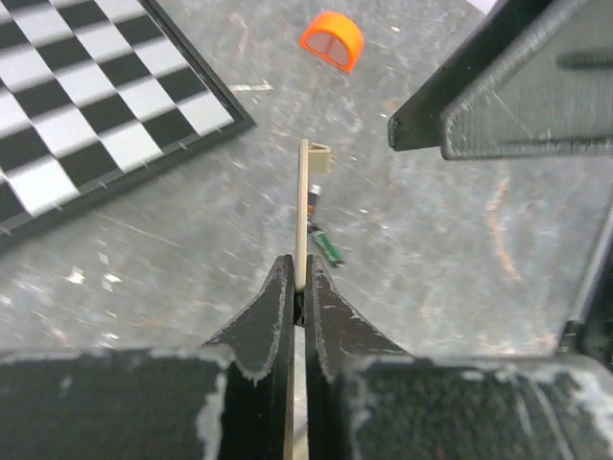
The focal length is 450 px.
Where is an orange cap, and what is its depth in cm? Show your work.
Location: (331, 39)
Opposite edges: (310, 24), (361, 52)
Apparent size = √((361 - 310)² + (52 - 24)²) = 58 px
True size ≈ 6.0 cm
Distance from the camera = focal length × true size / apparent size = 450 × 6.0 / 58 = 46.6 cm
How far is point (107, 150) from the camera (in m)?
0.36
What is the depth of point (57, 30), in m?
0.39
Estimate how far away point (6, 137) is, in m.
0.34
